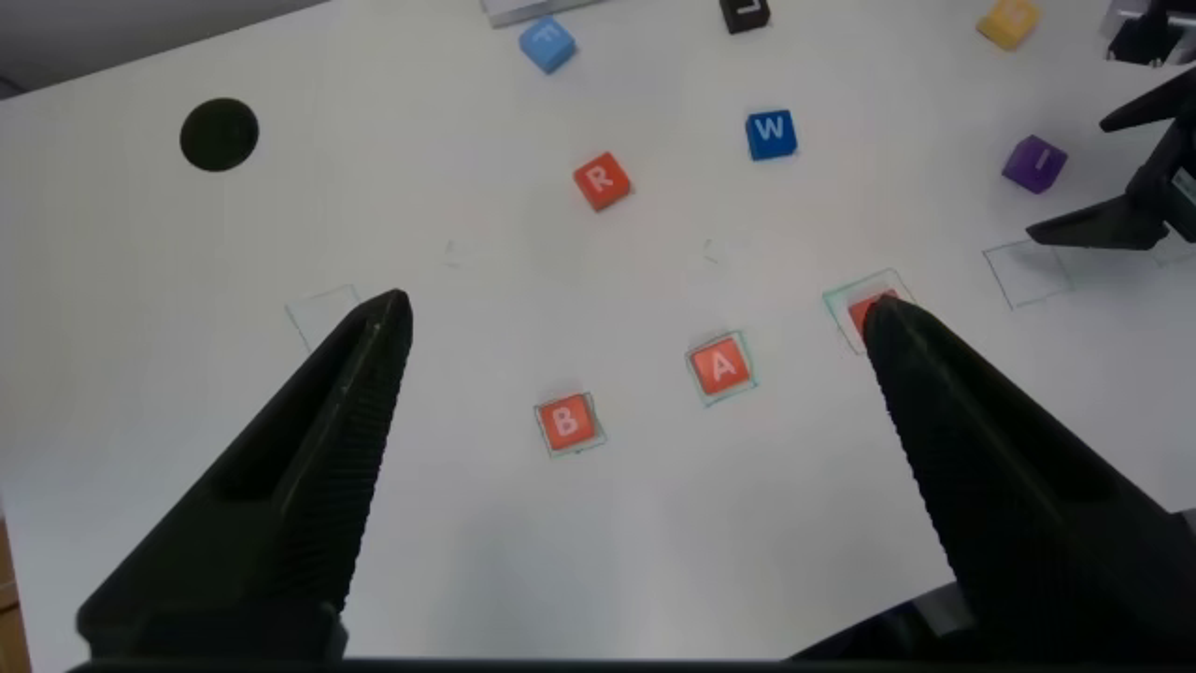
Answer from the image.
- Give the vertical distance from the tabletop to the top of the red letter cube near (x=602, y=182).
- It reaches 1.6 centimetres.
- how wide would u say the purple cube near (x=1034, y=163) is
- 3.4 centimetres
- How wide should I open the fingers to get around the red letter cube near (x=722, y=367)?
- Just about 3.7 centimetres.
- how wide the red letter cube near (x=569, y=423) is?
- 3.3 centimetres or so.
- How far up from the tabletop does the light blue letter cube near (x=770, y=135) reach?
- It's 1.7 centimetres tall.
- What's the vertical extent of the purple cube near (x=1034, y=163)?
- Its top is 1.5 centimetres up.
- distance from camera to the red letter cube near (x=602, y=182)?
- It's 42.4 centimetres away.
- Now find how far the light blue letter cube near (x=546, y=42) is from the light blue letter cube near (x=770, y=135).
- My estimate is 17.7 centimetres.
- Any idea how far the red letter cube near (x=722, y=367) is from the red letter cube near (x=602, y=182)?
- I'd say 15.3 centimetres.
